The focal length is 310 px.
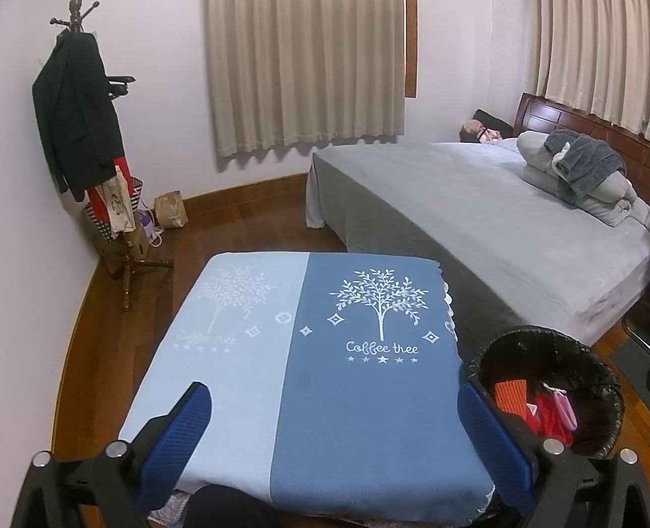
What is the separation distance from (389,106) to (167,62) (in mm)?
1763

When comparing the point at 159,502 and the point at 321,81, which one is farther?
the point at 321,81

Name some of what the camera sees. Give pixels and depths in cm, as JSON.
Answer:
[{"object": "blue-covered table", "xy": [285, 355], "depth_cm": 53.6}]

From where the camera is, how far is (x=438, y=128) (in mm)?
2709

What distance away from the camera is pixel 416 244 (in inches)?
43.64

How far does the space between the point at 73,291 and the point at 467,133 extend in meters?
3.409

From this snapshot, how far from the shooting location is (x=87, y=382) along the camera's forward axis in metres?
0.973

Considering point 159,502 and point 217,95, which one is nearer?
point 159,502

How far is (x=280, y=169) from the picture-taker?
241.0 cm

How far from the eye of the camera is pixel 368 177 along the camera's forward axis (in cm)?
145.8

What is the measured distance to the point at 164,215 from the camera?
81.97 inches

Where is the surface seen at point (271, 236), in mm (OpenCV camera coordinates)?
(-351, -183, 1997)

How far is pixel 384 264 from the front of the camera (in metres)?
0.753

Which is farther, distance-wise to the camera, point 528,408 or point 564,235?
point 564,235

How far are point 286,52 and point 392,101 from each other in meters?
0.959

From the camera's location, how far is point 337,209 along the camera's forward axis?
69.45 inches

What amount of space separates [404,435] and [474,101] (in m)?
3.329

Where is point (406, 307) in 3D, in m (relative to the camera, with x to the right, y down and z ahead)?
(0.170, 0.090, 0.623)
